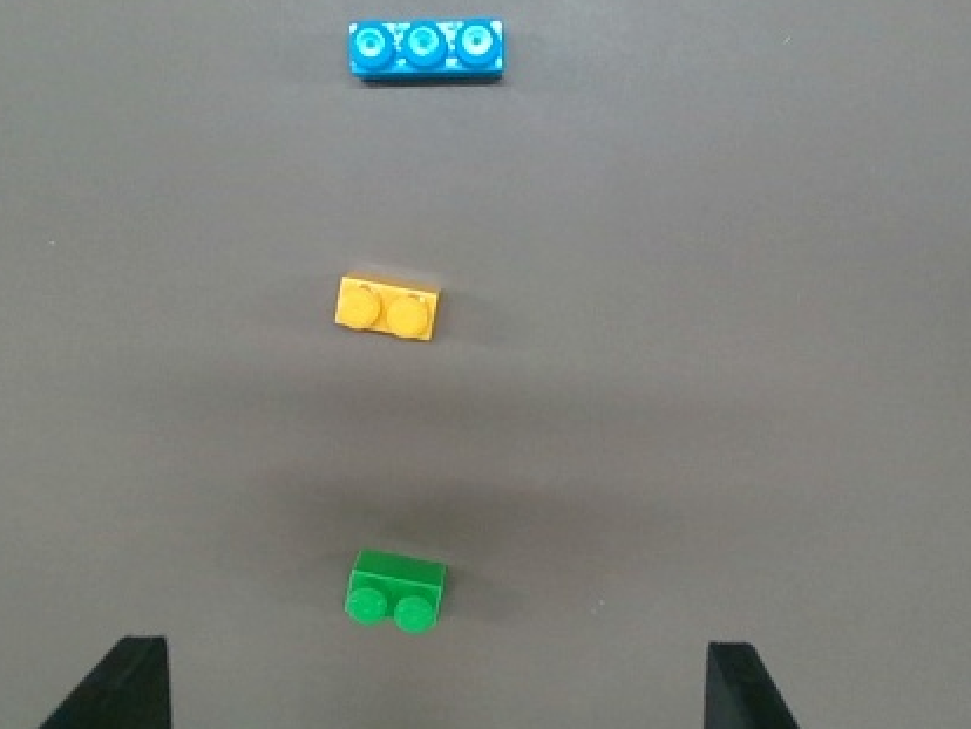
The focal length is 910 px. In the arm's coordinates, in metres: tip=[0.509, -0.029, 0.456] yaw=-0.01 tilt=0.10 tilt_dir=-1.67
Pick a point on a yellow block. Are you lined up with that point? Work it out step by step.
Yellow block: pixel (395, 308)
Spot straight below the gripper: (490, 278)
Gap right in the picture: about -0.060 m
Gap up in the picture: about -0.011 m
Picture right, in the arm's axes = (cos(yaw), sin(yaw)) = (cos(-0.01), sin(-0.01)) = (1.000, -0.010)
Picture up, in the arm's axes = (-sin(yaw), cos(yaw)) = (0.010, 1.000)
Move = gap right * picture right + gap up * picture up = -0.060 * (1.000, -0.010) + (-0.011) * (0.010, 1.000) = (-0.060, -0.010) m
Target = tip + move = (0.509, -0.029) + (-0.060, -0.010) = (0.449, -0.039) m
Distance to move = sqrt((-0.060)^2 + (-0.010)^2) = 0.061 m
Lined up (within 0.02 m)? 0.061 >= 0.02, so no
